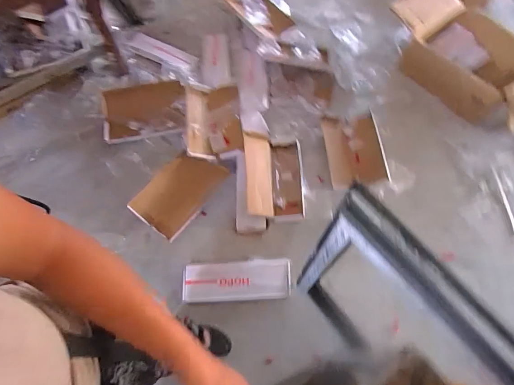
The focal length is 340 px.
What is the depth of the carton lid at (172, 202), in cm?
148.3
